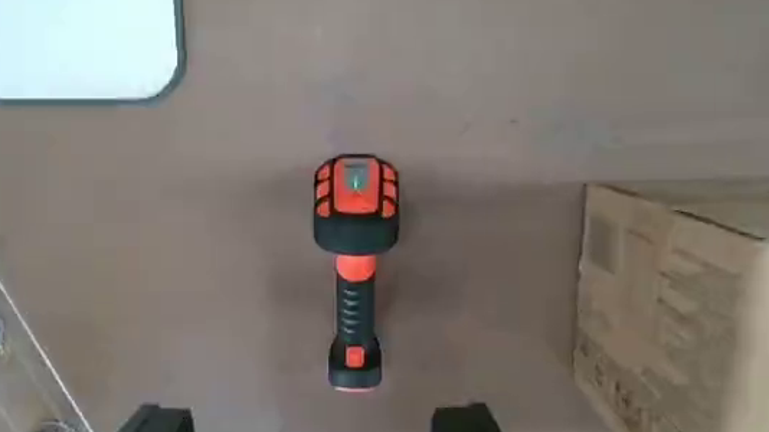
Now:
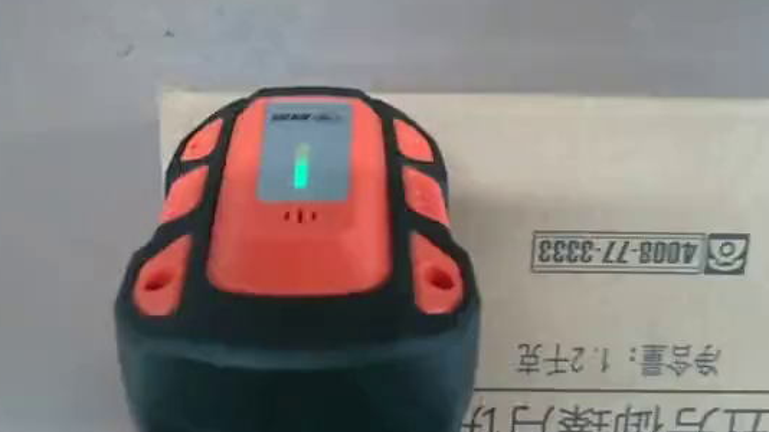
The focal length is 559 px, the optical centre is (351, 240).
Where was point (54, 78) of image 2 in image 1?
[414, 160]
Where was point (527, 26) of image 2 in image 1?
out of view
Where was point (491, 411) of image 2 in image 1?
out of view
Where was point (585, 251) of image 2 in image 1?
out of view
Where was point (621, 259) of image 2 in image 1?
out of view
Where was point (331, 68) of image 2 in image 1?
[644, 146]
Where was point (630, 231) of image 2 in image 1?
out of view
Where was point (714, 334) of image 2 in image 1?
out of view
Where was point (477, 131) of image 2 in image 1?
out of view
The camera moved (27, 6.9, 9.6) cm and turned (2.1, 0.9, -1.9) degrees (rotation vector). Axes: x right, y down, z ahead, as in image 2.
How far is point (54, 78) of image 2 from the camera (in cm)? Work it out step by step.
In image 1: (414, 160)
Lens distortion: small
Corrected for the turn = (414, 160) rotated by (-2.1, -0.9, 1.9) degrees = (407, 183)
Parallax in x = 407 − 54 = 353 px
Pixels from centre = 407 − 351 = 56 px
Depth = (focal length × move right − pixels from centre × move ahead) / parallax = (559 × 27 − 56 × 9.6) / 353 = (15093 − 537.6) / 353 = 14555.4 / 353 = 41.2 cm
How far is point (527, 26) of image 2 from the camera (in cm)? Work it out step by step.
In image 1: out of view, so can't triangulate
Estimated depth ≈ 39.9 cm
